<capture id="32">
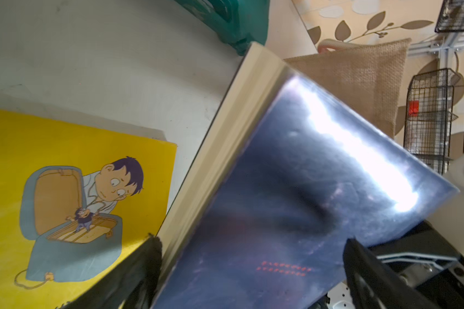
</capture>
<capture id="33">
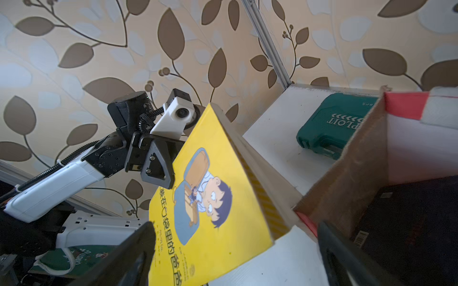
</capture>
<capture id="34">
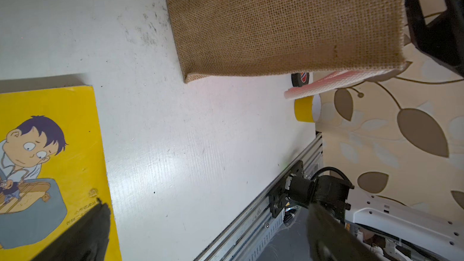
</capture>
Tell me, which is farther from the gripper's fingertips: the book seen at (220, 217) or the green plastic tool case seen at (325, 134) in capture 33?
the green plastic tool case

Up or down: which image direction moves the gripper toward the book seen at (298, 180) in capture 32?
up

